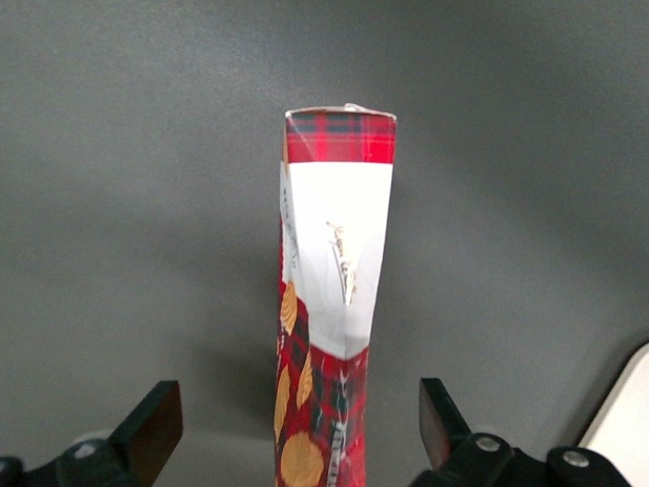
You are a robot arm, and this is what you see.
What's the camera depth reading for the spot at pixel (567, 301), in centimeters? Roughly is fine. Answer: 28 centimeters
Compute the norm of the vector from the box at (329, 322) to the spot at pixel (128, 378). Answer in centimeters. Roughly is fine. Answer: 18 centimeters
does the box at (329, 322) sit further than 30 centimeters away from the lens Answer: no
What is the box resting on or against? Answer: A plain grey surface
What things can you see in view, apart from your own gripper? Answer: A red and white box, a grey surface and part of a pale object
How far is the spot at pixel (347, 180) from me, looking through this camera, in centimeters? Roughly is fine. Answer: 15 centimeters
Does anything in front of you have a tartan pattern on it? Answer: Yes, the box has a red tartan pattern.
